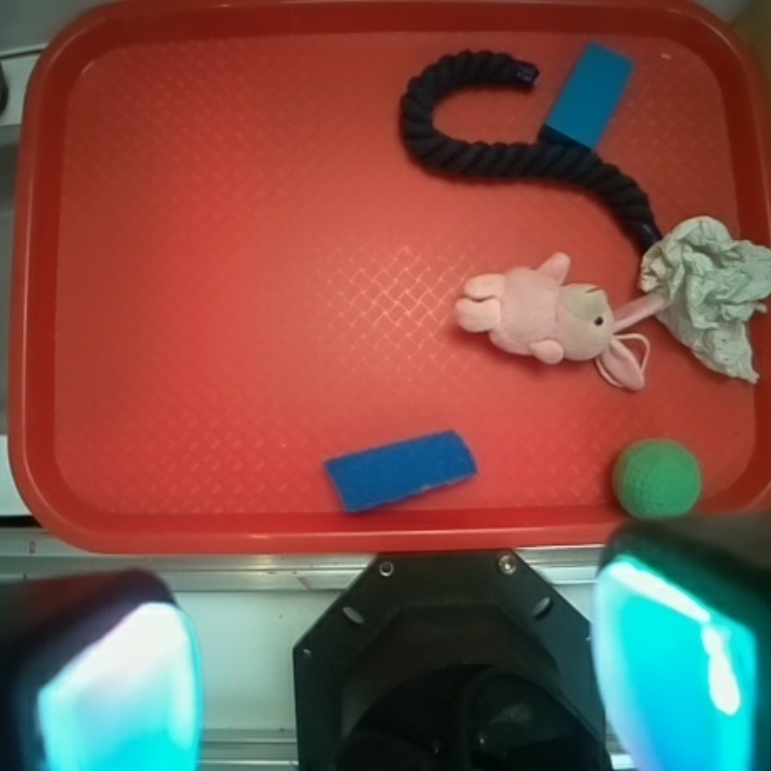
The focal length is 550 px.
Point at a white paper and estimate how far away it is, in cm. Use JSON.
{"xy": [713, 287], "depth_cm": 26.5}
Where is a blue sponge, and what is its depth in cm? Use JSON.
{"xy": [589, 92], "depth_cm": 28.8}
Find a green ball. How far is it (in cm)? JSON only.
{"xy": [658, 476], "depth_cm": 25.1}
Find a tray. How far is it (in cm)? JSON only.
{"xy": [229, 301], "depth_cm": 28.5}
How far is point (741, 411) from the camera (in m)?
0.288
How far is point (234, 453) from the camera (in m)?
0.280
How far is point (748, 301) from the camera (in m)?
0.272
